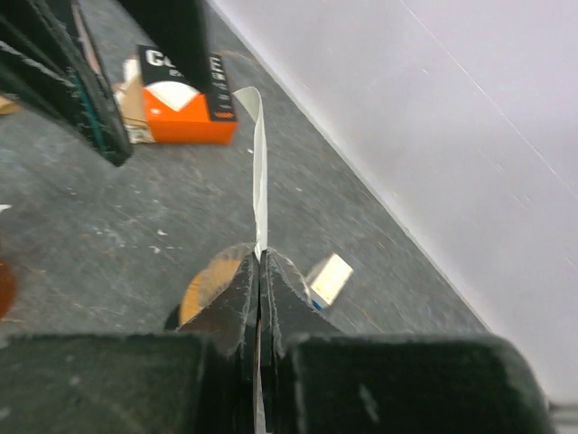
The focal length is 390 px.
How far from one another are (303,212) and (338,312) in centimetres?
16.0

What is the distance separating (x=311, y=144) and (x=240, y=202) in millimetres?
191

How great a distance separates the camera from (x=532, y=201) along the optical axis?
1.854 ft

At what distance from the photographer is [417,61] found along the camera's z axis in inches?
22.54

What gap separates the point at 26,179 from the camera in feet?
1.478

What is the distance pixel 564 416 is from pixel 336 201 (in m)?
0.525

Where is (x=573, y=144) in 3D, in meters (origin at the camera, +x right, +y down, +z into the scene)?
(0.351, -0.090, 0.502)

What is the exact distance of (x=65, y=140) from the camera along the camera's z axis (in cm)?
49.2

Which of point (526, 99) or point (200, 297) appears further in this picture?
point (526, 99)

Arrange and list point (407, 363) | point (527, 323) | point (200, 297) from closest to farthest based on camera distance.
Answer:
point (407, 363)
point (200, 297)
point (527, 323)

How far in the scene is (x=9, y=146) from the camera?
457mm

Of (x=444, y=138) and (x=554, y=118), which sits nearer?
(x=554, y=118)

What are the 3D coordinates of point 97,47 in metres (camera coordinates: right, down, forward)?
(-0.292, -0.258, 0.574)

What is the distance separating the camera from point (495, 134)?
1.815 feet

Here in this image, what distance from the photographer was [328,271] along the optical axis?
1.626 feet

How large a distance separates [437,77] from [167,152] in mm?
399

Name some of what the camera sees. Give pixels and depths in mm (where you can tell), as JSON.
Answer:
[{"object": "orange box", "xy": [186, 117], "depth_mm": 525}, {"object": "flat white coffee filter", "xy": [259, 172]}]

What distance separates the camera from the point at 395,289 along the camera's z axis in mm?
633
